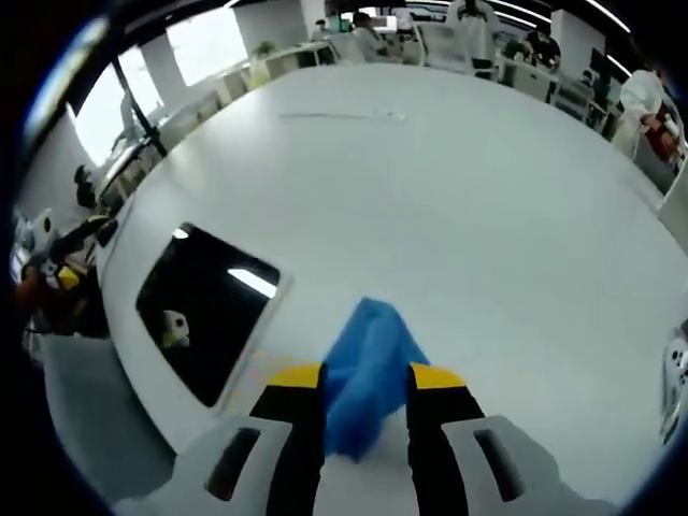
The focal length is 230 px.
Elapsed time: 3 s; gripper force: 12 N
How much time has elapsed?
The elapsed time is 3 s.

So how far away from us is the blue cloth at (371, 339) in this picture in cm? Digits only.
15.4

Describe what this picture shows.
A fisheye view from a gripper shows its two jaws around a crumpled blue cloth on a large white table, with a dark glossy panel to the left and people at desks in the background.

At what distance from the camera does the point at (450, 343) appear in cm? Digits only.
16.1

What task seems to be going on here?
The gripper seems to be picking up or handling a soft item on the table, perhaps to wipe something.

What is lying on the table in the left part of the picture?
It is a flat, dark, glossy panel with a light edge, which looks like a tablet or screen.

